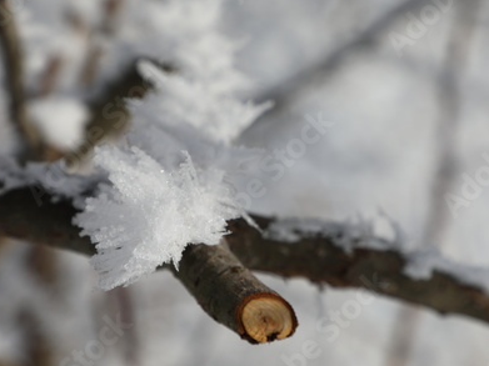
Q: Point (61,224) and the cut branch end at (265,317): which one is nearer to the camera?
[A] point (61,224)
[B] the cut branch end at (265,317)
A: [B]
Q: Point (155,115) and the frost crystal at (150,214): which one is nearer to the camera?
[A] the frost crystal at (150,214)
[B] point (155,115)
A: [A]
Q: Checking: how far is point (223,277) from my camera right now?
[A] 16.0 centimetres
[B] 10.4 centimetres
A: [A]
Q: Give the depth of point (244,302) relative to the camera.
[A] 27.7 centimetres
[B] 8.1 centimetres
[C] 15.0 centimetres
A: [C]
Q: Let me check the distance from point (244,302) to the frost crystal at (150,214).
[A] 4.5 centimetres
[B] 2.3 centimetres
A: [B]
